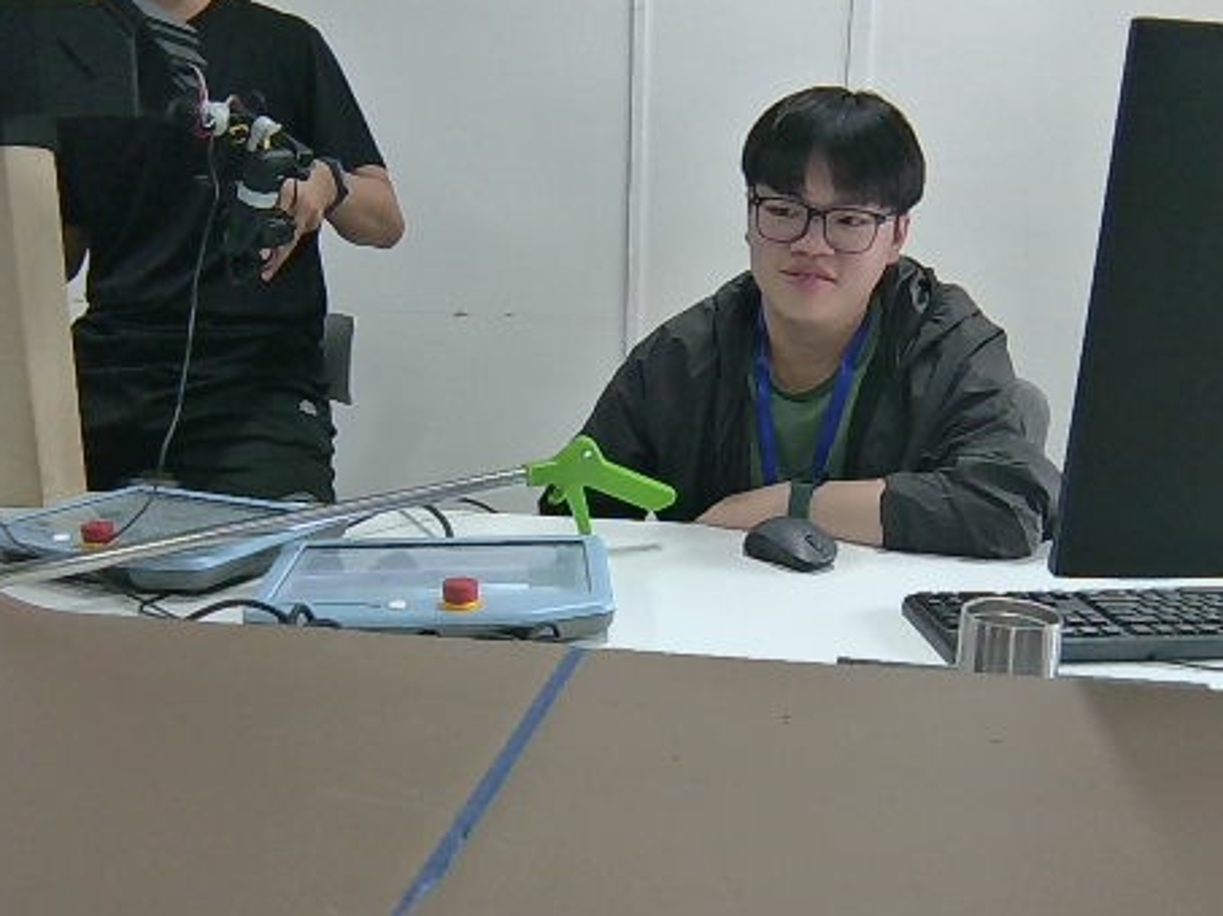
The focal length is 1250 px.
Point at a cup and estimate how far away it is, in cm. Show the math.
Pixel: (1013, 636)
Opposite edges: (960, 632), (1060, 639)
Size in pixels = √((1060 - 960)² + (639 - 632)²) = 100 px
Physical size ≈ 5.5 cm
Distance = focal length · physical size / size in pixels = 1250 · 5.5 / 100 = 68.8 cm
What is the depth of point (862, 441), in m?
1.37
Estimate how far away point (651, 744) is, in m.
0.59
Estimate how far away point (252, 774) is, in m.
0.55
